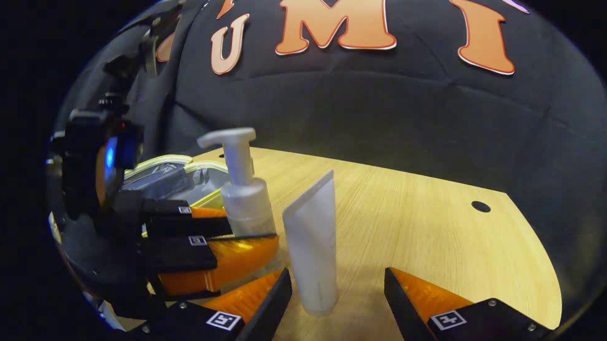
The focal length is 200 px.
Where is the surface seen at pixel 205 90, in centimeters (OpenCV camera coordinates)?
(-47.8, -43.3, 79.4)

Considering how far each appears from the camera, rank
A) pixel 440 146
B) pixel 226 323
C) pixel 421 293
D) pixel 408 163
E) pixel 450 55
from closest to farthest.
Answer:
pixel 226 323 < pixel 421 293 < pixel 450 55 < pixel 440 146 < pixel 408 163

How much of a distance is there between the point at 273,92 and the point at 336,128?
0.260 m

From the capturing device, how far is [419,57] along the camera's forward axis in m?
0.355

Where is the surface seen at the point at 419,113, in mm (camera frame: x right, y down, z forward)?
(289, -175, 433)

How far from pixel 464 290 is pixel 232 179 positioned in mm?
329

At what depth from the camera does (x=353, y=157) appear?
24.00 inches

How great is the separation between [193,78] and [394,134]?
0.990 m

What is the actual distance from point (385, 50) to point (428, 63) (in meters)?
0.115

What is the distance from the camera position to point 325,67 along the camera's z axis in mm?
502

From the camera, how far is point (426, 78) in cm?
37.6

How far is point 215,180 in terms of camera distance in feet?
1.507

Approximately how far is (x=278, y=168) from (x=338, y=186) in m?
0.213

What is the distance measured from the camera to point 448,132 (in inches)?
16.16

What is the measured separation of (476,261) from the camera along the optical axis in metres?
0.197

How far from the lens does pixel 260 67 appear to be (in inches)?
23.79

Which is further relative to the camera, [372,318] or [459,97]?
[459,97]

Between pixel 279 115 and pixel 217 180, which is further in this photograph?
pixel 279 115

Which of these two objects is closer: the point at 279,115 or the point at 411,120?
the point at 411,120

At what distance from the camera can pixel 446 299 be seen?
0.225 feet

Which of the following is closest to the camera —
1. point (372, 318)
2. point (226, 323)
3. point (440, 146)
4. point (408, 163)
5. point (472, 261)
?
point (226, 323)

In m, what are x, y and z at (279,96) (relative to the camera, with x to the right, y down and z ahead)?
(-0.089, -0.283, 0.627)

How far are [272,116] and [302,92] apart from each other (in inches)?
6.24
